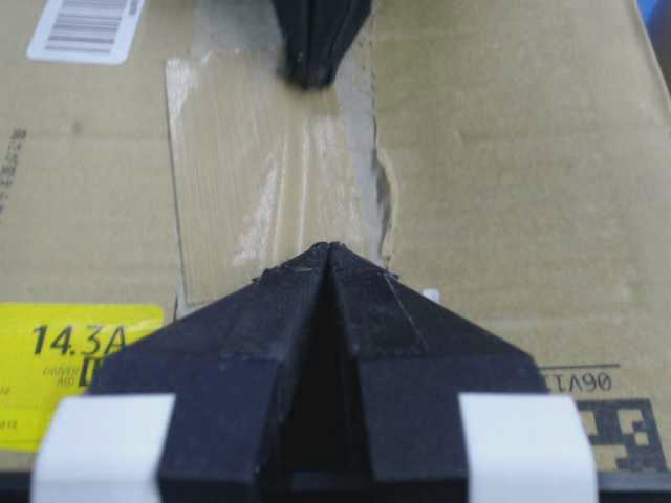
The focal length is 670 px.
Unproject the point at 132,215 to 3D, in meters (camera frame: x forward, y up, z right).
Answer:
(0.149, 0.007, -0.043)

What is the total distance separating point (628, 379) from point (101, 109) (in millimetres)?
132

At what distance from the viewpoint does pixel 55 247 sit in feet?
0.483

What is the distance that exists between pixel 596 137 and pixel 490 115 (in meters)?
0.025

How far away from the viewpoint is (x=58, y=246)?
14.7 cm

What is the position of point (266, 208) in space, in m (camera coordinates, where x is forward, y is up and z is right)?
(0.149, 0.009, -0.013)

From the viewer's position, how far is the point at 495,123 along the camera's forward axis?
0.518 ft

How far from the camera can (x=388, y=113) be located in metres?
0.159

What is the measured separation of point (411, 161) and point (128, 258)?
2.64 inches

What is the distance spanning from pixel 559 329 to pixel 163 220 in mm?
88

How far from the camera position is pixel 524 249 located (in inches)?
5.66

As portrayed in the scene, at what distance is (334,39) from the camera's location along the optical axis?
0.155 meters

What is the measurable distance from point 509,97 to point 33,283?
118 millimetres

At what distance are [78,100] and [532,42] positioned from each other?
114 millimetres

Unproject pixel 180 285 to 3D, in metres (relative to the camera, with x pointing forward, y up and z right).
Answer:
(0.142, -0.008, -0.030)

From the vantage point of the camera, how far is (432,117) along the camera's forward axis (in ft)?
0.521

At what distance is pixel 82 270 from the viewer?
0.473 feet

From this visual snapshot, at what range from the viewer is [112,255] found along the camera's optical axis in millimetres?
145
